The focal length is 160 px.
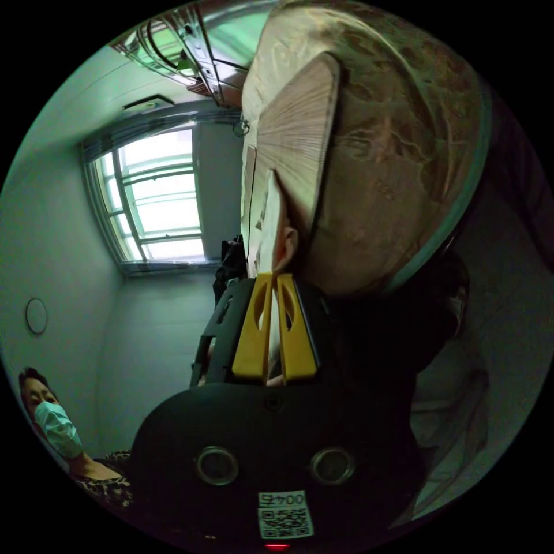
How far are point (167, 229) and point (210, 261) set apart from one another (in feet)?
3.580

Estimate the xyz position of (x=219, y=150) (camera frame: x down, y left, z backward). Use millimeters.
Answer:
(-1818, 818, -1723)

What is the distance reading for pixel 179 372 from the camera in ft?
6.438

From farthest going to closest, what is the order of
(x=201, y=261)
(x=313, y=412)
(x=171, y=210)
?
(x=201, y=261) > (x=171, y=210) > (x=313, y=412)

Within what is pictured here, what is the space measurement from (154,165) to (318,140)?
2.913m

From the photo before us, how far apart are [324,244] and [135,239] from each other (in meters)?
3.683

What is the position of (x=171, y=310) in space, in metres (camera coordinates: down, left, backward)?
(0.531, 1.985, -2.592)

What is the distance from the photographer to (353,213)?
18.3 cm

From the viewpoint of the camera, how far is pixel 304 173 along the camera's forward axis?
216 millimetres

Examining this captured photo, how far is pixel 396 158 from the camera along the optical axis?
0.335ft

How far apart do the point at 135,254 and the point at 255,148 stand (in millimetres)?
3534

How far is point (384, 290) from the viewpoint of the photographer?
28.8 centimetres

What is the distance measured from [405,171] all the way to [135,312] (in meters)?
3.809

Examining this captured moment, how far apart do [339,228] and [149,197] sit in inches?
124.86

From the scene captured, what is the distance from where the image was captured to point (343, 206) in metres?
0.182

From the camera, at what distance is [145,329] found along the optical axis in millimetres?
2269

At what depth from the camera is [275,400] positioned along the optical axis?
4.6cm

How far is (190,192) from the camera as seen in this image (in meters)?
2.169

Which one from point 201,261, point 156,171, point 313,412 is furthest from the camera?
point 201,261

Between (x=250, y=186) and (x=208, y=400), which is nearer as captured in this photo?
(x=208, y=400)

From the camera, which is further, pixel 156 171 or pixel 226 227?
pixel 226 227

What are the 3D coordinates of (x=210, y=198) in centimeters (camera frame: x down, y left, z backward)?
(-133.1, 108.8, -224.9)

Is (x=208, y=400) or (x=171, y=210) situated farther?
(x=171, y=210)
